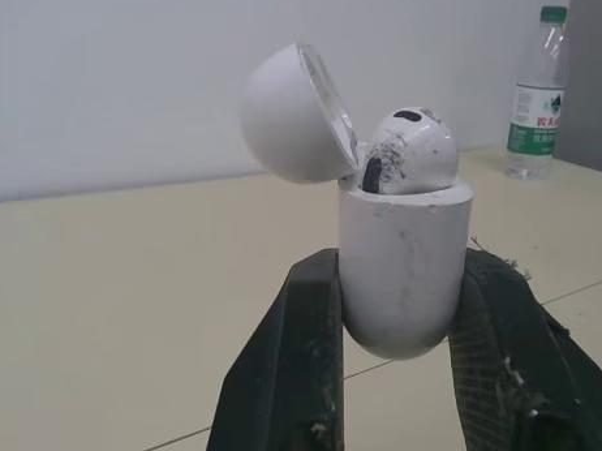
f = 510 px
Suppose two grippers wait at opposite side edges of the image. Which one, right or left, has the longer reach to the white rounded plastic earbud case located at 405,201? Answer in JSON.
Answer: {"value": "left"}
Which side edge, right or left, would the white rounded plastic earbud case located at 405,201 leave the frame through if it took the longest horizontal path out? Answer in JSON.
Answer: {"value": "left"}
